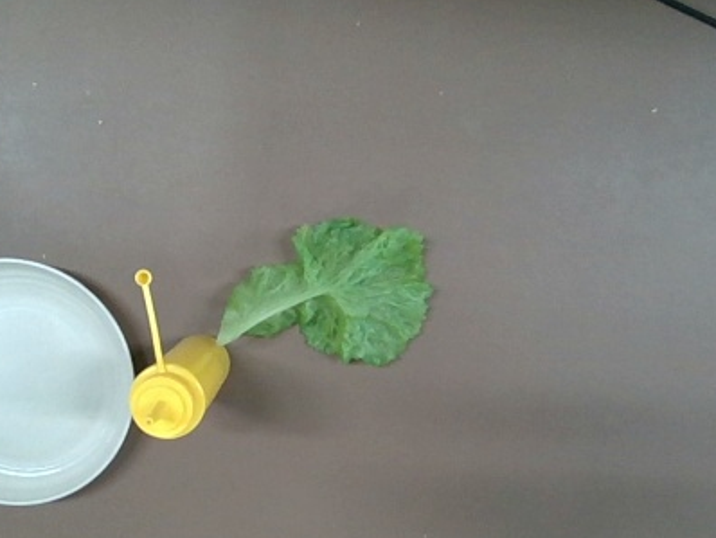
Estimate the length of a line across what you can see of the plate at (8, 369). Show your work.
Actual size ≈ 19.8 cm
Edges: (9, 260), (9, 504)
Size in pixels = 504 − 260 = 244 px
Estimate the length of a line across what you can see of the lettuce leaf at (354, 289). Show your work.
Actual size ≈ 14.1 cm
Edges: (248, 276), (426, 299)
Size in pixels = √((426 − 248)² + (299 − 276)²) = 179 px
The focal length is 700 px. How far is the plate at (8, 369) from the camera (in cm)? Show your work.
Distance from the camera = focal length × actual size ÷ size in pixels = 700 × 19.8 ÷ 244 = 56.8 cm
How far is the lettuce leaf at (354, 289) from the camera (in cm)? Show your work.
Distance from the camera = focal length × actual size ÷ size in pixels = 700 × 14.1 ÷ 179 = 55.1 cm
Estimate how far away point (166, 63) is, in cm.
53.9
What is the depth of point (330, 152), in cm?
54.6
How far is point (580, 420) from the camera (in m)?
0.570
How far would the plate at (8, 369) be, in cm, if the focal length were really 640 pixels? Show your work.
Distance from the camera = focal length × actual size ÷ size in pixels = 640 × 19.8 ÷ 244 = 51.9 cm
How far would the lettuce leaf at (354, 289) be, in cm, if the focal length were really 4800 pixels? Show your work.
Distance from the camera = focal length × actual size ÷ size in pixels = 4800 × 14.1 ÷ 179 = 378.1 cm
